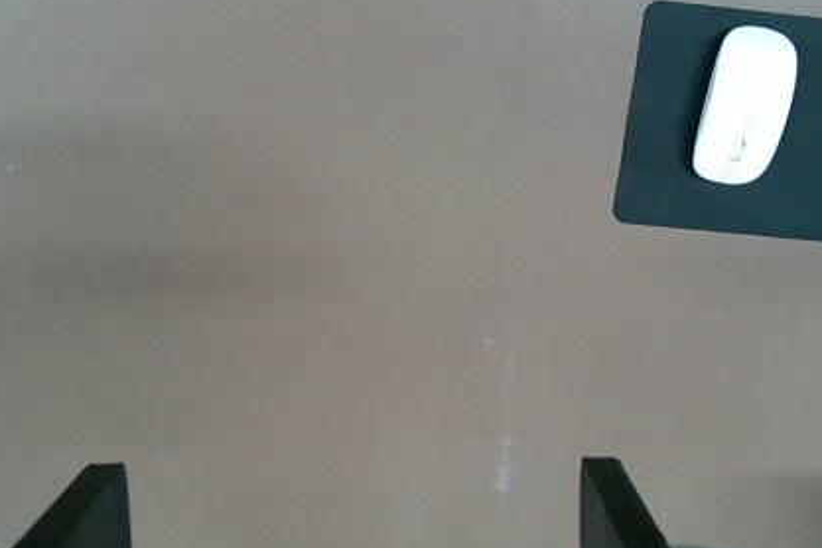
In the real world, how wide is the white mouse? Approx. 5.9 cm
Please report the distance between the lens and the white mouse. Approx. 52.3 cm
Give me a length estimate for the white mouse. Approx. 11.1 cm
